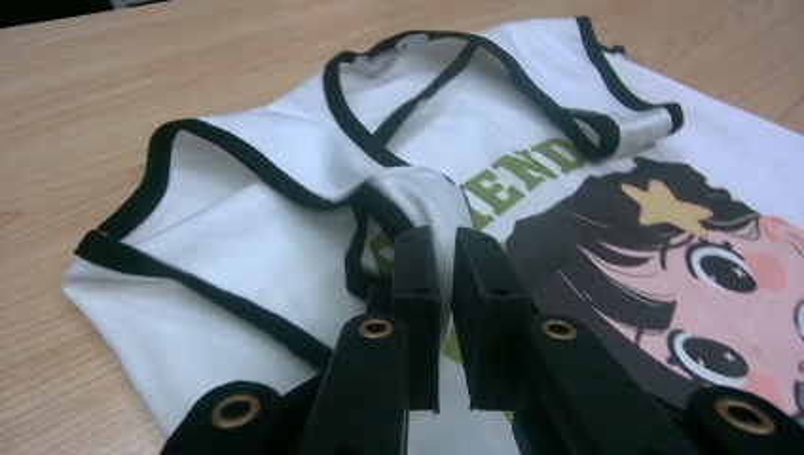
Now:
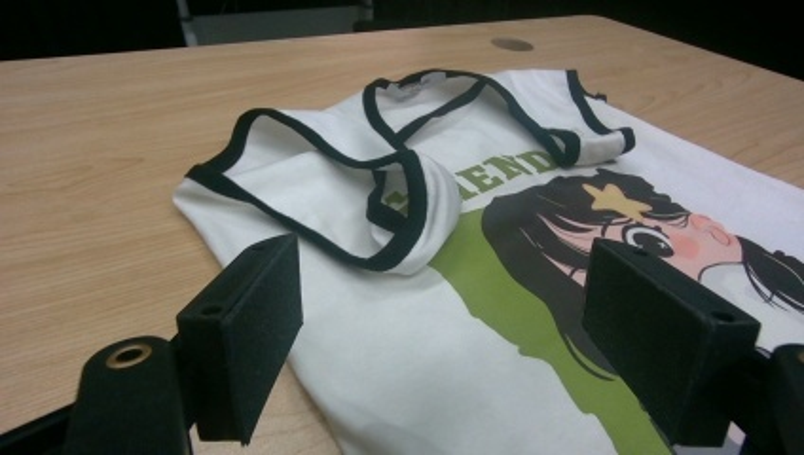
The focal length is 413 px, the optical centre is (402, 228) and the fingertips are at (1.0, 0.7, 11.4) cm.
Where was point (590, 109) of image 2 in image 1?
[613, 71]
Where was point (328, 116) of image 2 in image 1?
[278, 118]
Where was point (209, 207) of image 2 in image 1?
[119, 293]
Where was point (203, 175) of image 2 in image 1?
[101, 251]
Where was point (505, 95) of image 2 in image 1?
[505, 60]
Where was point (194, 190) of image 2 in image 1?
[91, 274]
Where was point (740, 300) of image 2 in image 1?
out of view
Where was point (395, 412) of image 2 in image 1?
out of view
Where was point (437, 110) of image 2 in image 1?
[424, 92]
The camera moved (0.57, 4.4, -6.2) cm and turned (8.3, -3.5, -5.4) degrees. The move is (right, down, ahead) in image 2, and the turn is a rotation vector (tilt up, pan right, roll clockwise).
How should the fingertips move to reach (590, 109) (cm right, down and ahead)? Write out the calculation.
Match in image 1: (613, 71)
Lens distortion: small
Without the rotation = (613, 71) rotated by (-8.3, 3.5, 5.4) degrees = (648, 153)
Parallax in x = 648 - 590 = 58 px
Pixels from centre = 648 - 402 = 246 px
Depth = (focal length * move right - pixels from centre * move ahead) / parallax = (413 * 0.57 - 246 * (-6.2)) / 58 = (235.41 - (-1525.2)) / 58 = 1760.61 / 58 = 30.4 cm
Right of the camera = (x - centre x) * depth / focal length = (590 - 402) * 30.4 / 413 = 13.8 cm
Down from the camera = (y - centre y) * depth / focal length = (109 - 228) * 30.4 / 413 = -8.8 cm
Offset = (right, down, depth) - fingertips = (13.8, -8.8, 30.4) - (1.0, 0.7, 11.4) = (12.8, -9.5, 19.0) cm
Would the fingertips close on that exact spot? no
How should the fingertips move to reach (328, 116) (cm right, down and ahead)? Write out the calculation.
Match in image 1: (278, 118)
Lens distortion: small
Without the rotation = (278, 118) rotated by (-8.3, 3.5, 5.4) degrees = (316, 172)
Parallax in y = 172 - 116 = 56 px
Pixels from centre = 172 - 228 = -56 px
Depth = (focal length * move down - pixels from centre * move ahead) / parallax = (413 * 4.4 - (-56) * (-6.2)) / 56 = (1817.2 - 347.2) / 56 = 1470 / 56 = 26.2 cm
Right of the camera = (x - centre x) * depth / focal length = (328 - 402) * 26.2 / 413 = -4.7 cm
Down from the camera = (y - centre y) * depth / focal length = (116 - 228) * 26.2 / 413 = -7.1 cm
Offset = (right, down, depth) - fingertips = (-4.7, -7.1, 26.2) - (1.0, 0.7, 11.4) = (-5.7, -7.8, 14.8) cm
Would the fingertips close on that exact spot? no
